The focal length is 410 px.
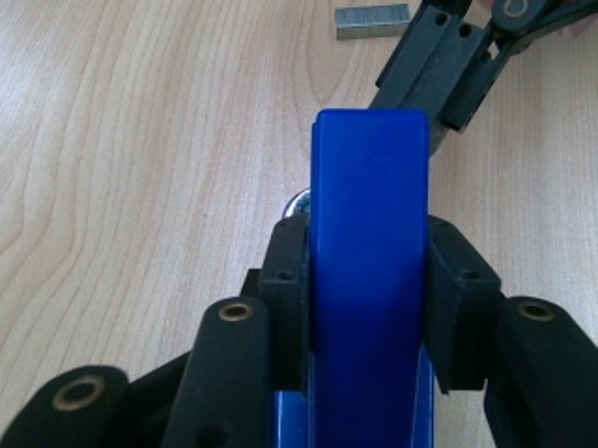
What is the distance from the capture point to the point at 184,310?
0.159 metres

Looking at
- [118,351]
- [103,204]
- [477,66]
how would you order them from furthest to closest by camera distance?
1. [103,204]
2. [118,351]
3. [477,66]

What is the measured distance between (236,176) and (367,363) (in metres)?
0.121

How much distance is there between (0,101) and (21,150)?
3.3 centimetres

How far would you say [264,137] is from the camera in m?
0.183

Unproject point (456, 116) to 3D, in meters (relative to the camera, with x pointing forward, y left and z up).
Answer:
(0.102, -0.040, 0.027)

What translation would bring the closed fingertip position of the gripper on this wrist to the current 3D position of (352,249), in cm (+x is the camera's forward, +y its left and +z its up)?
(-4.0, 0.5, 0.3)

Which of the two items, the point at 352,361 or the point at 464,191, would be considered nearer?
the point at 352,361

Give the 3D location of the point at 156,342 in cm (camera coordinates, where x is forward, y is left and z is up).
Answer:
(15.6, 5.4, -4.5)

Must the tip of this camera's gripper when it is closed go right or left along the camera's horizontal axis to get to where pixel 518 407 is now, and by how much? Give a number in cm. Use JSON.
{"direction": "right", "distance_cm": 1.7}

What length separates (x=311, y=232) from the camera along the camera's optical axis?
7.5 centimetres

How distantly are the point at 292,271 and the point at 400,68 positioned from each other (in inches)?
2.44

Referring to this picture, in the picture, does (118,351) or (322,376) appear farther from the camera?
(118,351)

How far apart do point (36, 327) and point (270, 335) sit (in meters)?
0.141

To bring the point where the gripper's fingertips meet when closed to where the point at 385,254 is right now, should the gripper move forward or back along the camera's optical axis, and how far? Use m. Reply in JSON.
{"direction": "back", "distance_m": 0.040}

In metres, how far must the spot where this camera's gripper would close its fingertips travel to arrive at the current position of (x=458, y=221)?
0.070

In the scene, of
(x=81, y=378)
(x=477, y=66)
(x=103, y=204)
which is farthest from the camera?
(x=103, y=204)

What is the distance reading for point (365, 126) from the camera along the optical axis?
0.074 meters

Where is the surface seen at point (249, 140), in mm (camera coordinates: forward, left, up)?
(183, 22, 37)

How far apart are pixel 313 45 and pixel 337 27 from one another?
0.57 inches

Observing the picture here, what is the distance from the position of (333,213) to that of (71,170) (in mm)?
156

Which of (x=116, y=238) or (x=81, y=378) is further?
(x=116, y=238)

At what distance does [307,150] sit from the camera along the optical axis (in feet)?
0.586

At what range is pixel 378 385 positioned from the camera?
0.073m

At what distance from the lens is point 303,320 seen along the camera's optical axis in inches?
2.68

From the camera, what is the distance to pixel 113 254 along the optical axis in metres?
0.169

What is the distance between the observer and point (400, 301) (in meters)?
0.073
